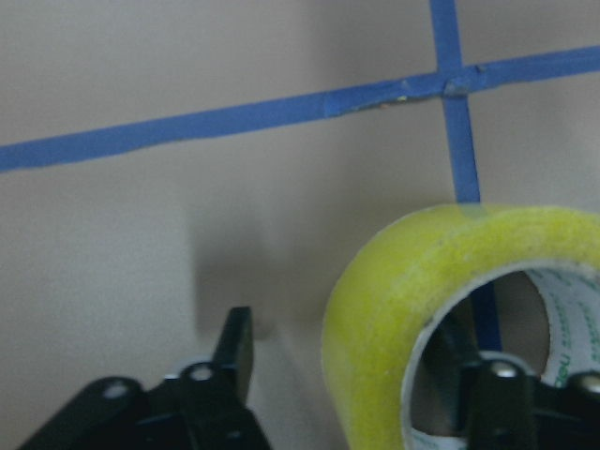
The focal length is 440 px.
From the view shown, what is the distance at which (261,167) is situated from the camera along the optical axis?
6.19 inches

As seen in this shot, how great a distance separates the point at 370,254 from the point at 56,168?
0.111m

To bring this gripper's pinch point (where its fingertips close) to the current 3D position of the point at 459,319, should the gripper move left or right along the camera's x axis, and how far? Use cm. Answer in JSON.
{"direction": "right", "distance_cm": 4.7}

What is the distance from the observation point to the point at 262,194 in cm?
15.8

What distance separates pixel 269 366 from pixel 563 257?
0.104m

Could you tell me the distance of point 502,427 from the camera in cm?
8.0

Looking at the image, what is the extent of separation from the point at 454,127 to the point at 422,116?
1.3cm

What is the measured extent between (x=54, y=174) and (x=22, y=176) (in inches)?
0.41

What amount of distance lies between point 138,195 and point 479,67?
0.437 feet

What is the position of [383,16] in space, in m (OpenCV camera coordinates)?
(0.028, -0.075, 0.159)

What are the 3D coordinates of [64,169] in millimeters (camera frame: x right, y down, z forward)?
(-84, -19, 150)

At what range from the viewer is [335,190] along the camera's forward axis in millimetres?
161

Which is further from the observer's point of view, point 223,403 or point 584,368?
point 584,368

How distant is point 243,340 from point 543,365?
125 mm

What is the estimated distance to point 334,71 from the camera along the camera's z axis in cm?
15.8

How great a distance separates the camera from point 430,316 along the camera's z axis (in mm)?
118

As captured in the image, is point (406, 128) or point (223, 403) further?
point (406, 128)

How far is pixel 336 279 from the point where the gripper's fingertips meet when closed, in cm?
1.8

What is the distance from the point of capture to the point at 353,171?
161mm

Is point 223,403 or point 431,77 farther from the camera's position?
point 431,77

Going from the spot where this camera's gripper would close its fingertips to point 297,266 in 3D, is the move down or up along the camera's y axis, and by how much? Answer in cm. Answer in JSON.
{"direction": "up", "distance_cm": 2.3}

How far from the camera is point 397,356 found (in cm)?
11.7

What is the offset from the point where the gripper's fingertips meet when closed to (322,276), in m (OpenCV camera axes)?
(-0.006, -0.019, 0.003)

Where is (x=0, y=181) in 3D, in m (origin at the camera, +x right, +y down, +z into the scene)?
(-0.104, -0.014, 0.148)

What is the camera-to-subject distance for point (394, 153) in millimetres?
162
